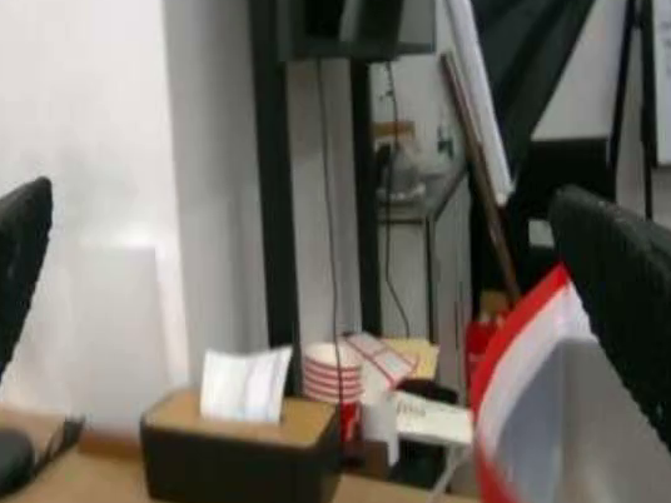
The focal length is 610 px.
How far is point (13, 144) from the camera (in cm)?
93.0
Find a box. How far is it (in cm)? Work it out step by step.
Position in the image: (268, 473)
Endpoints: (143, 450), (339, 466)
Size in the image = √((339 - 143)² + (466 - 450)²) = 197 px
True size ≈ 23.8 cm
Depth = focal length · true size / size in the image = 610 · 23.8 / 197 = 73.7 cm
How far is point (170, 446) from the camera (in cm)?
73.5
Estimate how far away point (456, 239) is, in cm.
229.2
